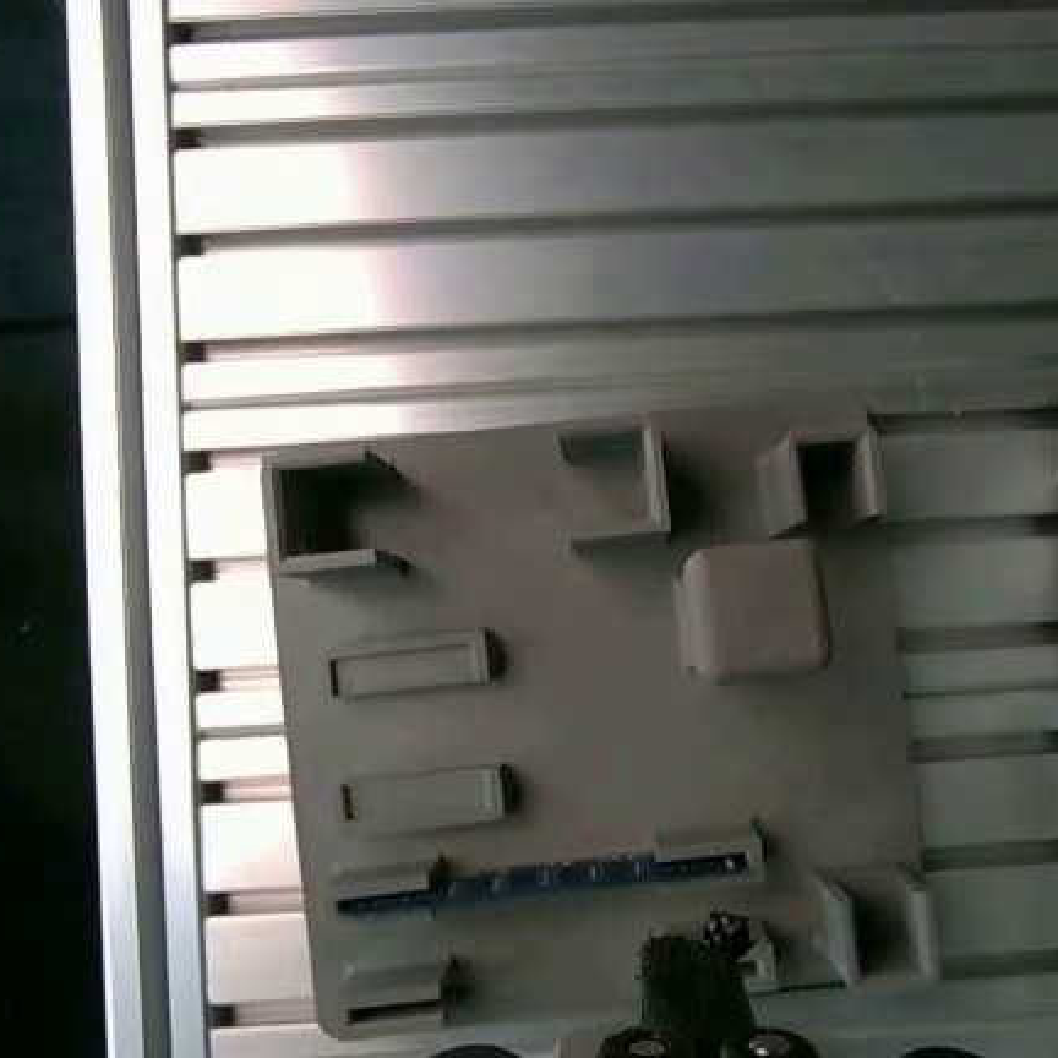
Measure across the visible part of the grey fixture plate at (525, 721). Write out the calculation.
Actual span: about 21.6 cm
Edges: (290, 745), (899, 686)
Apparent span = sqrt((899 - 290)^2 + (745 - 686)^2) = 612 px
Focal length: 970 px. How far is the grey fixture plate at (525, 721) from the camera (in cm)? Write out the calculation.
Distance from the camera = focal length * actual span / apparent span = 970 * 21.6 / 612 = 34.2 cm
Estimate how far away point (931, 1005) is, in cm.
34.8
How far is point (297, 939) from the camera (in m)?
0.34
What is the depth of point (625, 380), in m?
0.35
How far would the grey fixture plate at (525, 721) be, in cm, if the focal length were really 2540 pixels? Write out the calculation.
Distance from the camera = focal length * actual span / apparent span = 2540 * 21.6 / 612 = 89.6 cm
